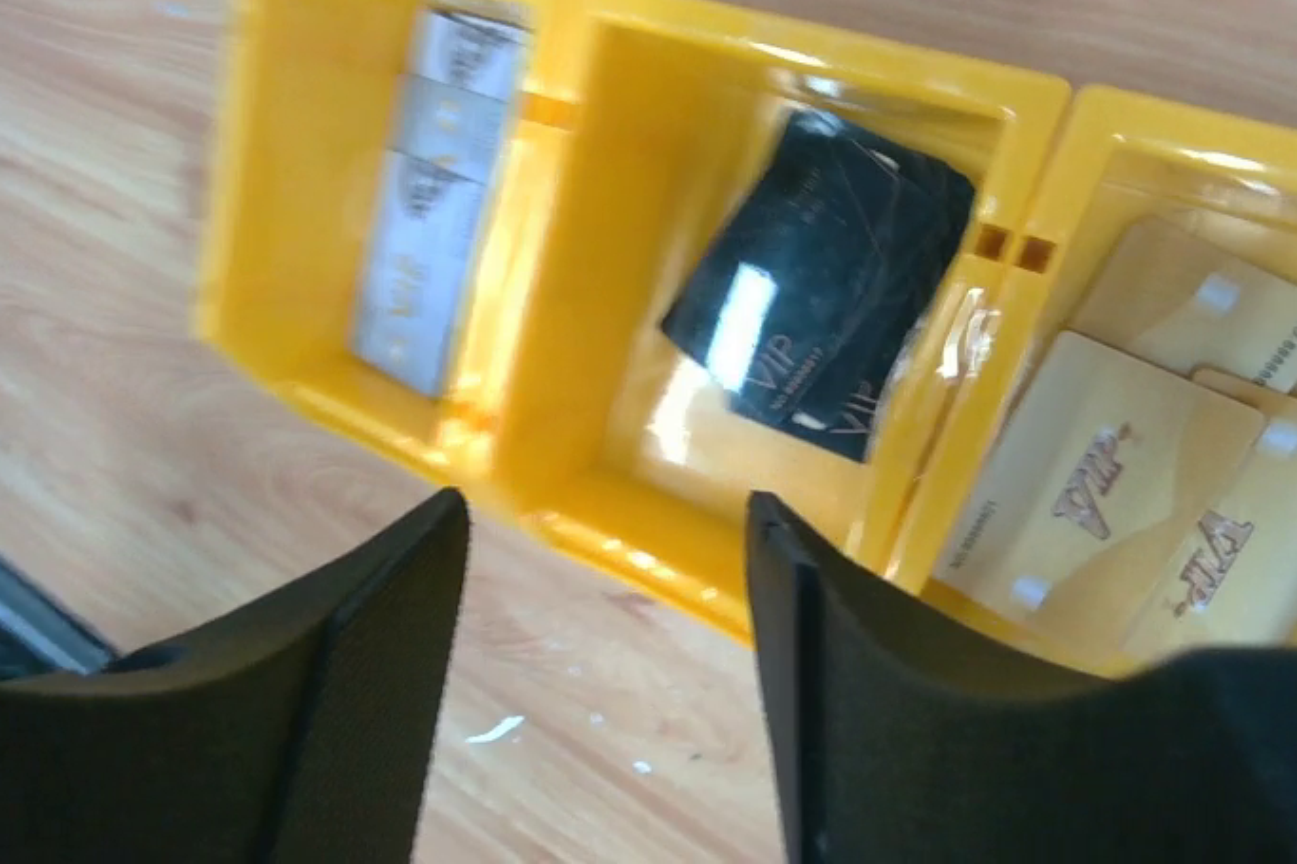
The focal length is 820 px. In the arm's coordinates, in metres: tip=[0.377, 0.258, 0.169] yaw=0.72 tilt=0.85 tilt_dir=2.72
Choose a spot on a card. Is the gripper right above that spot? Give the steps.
Card: pixel (1187, 308)
Going straight down, the gripper lands at: (794, 421)
Gap right in the image ≈ 0.107 m
Gap up in the image ≈ 0.038 m
Image right, in the arm's axes = (cos(yaw), sin(yaw)) = (cos(0.72), sin(0.72)) = (0.752, 0.659)
Image up, in the arm's axes = (-sin(yaw), cos(yaw)) = (-0.659, 0.752)
Move = gap right * image right + gap up * image up = 0.107 * (0.752, 0.659) + 0.038 * (-0.659, 0.752) = (0.055, 0.099) m
New position = tip + move = (0.377, 0.258) + (0.055, 0.099) = (0.432, 0.357) m
Distance to move = sqrt(0.055^2 + 0.099^2) = 0.113 m
Lined up (within 0.02 m)? 0.113 >= 0.02, so no
